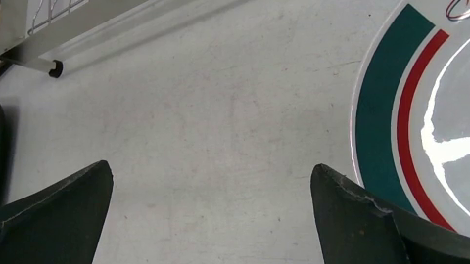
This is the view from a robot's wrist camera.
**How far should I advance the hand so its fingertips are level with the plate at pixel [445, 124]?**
5.1 cm

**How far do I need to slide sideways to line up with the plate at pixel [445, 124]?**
right: 12.4 cm

